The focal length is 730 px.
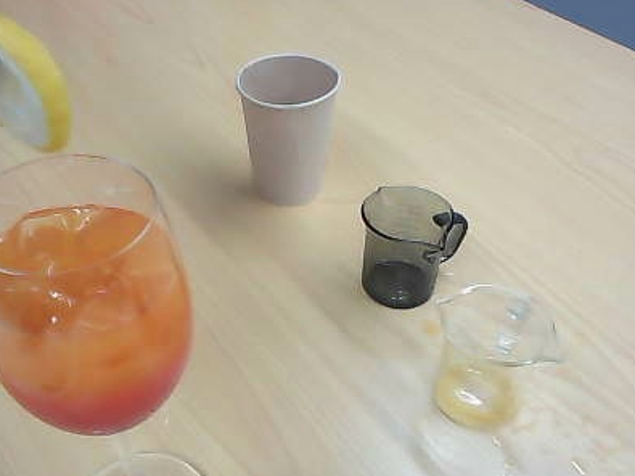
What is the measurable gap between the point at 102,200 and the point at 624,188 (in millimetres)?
462

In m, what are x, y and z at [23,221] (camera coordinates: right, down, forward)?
(-0.103, -0.006, 0.252)

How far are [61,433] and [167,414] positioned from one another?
0.197 ft

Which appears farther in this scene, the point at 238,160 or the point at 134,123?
the point at 134,123

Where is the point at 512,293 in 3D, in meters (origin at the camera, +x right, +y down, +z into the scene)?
(0.131, 0.038, 0.500)

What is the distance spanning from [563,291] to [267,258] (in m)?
0.204

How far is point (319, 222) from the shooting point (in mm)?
555

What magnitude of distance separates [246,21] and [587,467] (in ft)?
1.951

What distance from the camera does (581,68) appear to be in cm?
74.7

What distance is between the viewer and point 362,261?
49.4 cm

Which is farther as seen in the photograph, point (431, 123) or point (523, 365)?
point (431, 123)

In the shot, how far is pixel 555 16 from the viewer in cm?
83.5

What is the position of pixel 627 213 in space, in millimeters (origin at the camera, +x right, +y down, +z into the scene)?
(235, -18, 572)

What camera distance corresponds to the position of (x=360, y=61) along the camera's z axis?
0.751m

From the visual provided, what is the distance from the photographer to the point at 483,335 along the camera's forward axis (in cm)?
46.8

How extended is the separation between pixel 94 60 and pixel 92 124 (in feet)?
0.407

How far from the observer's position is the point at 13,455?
391 mm

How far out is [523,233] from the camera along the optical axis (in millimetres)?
551

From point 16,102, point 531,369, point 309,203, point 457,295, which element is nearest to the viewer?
point 16,102

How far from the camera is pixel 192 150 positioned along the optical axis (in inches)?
24.63

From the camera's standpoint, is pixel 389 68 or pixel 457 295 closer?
pixel 457 295

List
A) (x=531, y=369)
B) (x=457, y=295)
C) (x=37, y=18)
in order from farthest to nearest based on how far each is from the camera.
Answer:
(x=37, y=18) > (x=457, y=295) > (x=531, y=369)

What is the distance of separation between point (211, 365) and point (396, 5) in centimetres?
55.3
